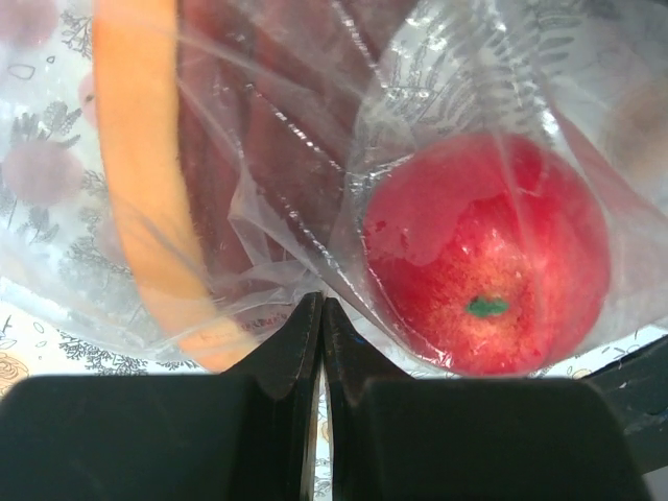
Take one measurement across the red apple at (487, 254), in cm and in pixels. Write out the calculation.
Real size ≈ 7.8 cm
Opposite edges: (368, 268), (608, 241)
Size in the image = √((608 - 368)² + (268 - 241)²) = 242 px
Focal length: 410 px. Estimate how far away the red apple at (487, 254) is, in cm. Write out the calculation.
Distance from the camera = focal length · real size / size in the image = 410 · 7.8 / 242 = 13.2 cm
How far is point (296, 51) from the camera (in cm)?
13.5
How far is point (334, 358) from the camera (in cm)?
8.7
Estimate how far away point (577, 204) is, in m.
0.128
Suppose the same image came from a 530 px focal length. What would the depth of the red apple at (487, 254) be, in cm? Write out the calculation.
Distance from the camera = focal length · real size / size in the image = 530 · 7.8 / 242 = 17.1 cm
